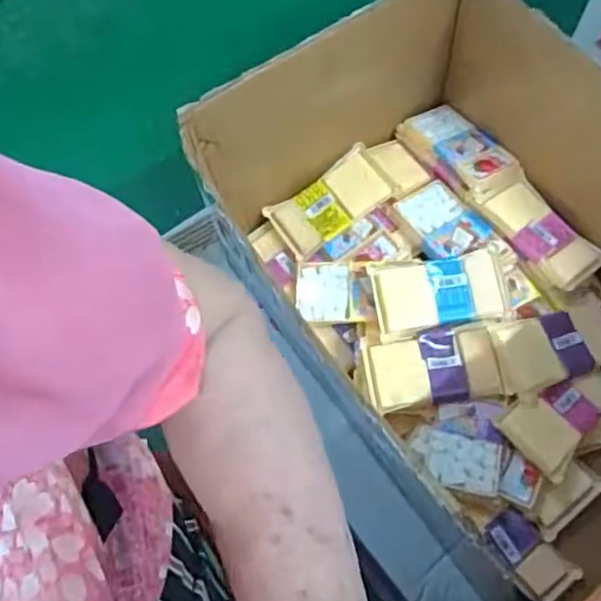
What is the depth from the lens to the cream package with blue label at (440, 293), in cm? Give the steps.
Opposite edges: (374, 305), (505, 282)
Physical size parallel to the image plane ~ 13.3 cm
Size in the image = sqrt((505 - 374)**2 + (305 - 282)**2) = 133 px
Focal length ~ 660 px
Distance = focal length * physical size / size in the image = 660 * 13.3 / 133 = 66.0 cm
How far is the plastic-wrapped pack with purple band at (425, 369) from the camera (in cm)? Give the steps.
Opposite edges: (366, 382), (497, 359)
Physical size parallel to the image plane ~ 13.0 cm
Size in the image = sqrt((497 - 366)**2 + (382 - 359)**2) = 133 px
Distance = focal length * physical size / size in the image = 660 * 13.0 / 133 = 64.5 cm
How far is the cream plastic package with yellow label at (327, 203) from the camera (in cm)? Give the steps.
Opposite edges: (280, 237), (376, 170)
Physical size parallel to the image plane ~ 12.9 cm
Size in the image = sqrt((376 - 280)**2 + (237 - 170)**2) = 117 px
Distance = focal length * physical size / size in the image = 660 * 12.9 / 117 = 72.8 cm
